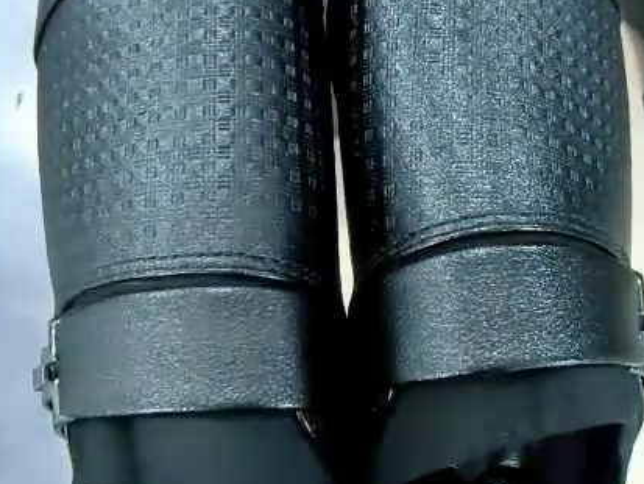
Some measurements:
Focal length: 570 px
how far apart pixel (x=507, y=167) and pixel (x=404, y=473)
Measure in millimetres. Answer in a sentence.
Between pixel (x=507, y=167) and pixel (x=404, y=473), the distance is 59 millimetres.

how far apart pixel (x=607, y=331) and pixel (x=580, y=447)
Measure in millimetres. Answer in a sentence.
Between pixel (x=607, y=331) and pixel (x=580, y=447), the distance is 26 millimetres.

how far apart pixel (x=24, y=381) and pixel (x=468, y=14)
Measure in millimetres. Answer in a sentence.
Between pixel (x=24, y=381) and pixel (x=468, y=14), the distance is 1440 millimetres.

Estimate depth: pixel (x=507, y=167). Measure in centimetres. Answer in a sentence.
Pixel (x=507, y=167) lies at roughly 10.2 centimetres from the camera.

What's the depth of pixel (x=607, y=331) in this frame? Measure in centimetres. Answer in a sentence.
Pixel (x=607, y=331) sits 9.6 centimetres from the camera.

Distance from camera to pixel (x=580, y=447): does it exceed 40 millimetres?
Yes.

